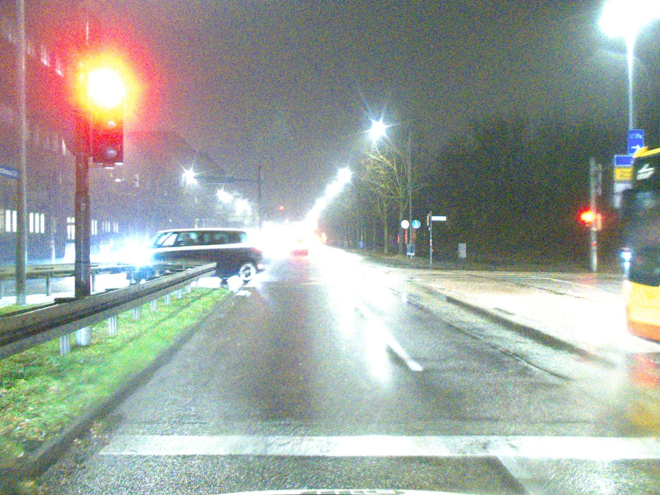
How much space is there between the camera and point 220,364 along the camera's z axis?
337 inches

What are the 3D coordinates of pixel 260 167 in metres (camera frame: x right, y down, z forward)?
(-4.74, -5.19, 45.28)

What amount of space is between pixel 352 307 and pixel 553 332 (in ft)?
17.2

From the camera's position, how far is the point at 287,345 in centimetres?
1017

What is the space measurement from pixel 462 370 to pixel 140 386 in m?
3.86

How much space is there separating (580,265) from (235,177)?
2320 centimetres

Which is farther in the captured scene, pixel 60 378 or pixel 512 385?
pixel 512 385

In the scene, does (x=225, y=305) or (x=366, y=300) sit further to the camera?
(x=366, y=300)

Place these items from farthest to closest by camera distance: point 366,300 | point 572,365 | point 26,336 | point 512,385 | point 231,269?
point 231,269, point 366,300, point 572,365, point 512,385, point 26,336

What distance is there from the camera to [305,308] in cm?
1538

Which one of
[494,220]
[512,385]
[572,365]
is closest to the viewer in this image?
[512,385]

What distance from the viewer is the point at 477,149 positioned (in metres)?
69.9

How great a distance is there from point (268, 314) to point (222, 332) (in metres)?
2.94

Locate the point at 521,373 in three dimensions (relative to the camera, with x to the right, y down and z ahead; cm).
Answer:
(233, 147, 817)

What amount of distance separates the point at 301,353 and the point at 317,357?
1.45 feet

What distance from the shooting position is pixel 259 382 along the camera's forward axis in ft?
24.9

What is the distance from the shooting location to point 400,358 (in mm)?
8912

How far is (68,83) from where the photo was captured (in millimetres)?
8398

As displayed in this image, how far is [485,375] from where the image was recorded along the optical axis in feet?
26.2

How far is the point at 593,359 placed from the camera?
9084 mm

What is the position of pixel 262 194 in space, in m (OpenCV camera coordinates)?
(-4.57, -3.42, 45.37)

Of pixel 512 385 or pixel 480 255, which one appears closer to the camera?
pixel 512 385

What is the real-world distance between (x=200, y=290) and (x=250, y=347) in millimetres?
7413
